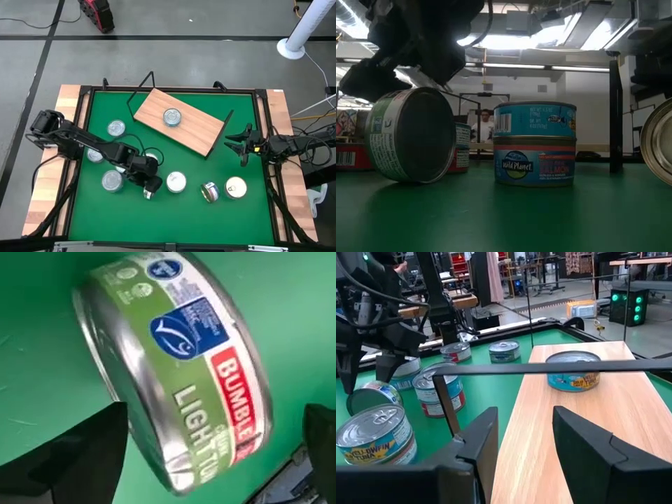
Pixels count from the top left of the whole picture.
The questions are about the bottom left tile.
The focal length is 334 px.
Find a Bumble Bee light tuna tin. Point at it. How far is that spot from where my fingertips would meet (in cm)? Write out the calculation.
Where the fingertips would meet: at (206, 417), depth ≈ 11.0 cm
Bumble Bee light tuna tin: at (178, 366), depth ≈ 8.6 cm
Ahead = object depth − fingertip depth = 8.6 − 11.0 = -2.4 cm
Right of the fingertips ≈ -0.9 cm
Down from the fingertips ≈ -1.7 cm
Straight-line distance = √(ahead² + right² + down²) = √((-2.4)² + (-0.9)² + (-1.7)²) = 3.1 cm
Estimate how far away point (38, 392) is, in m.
0.154
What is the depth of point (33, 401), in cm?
15.5
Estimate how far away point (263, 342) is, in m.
0.218
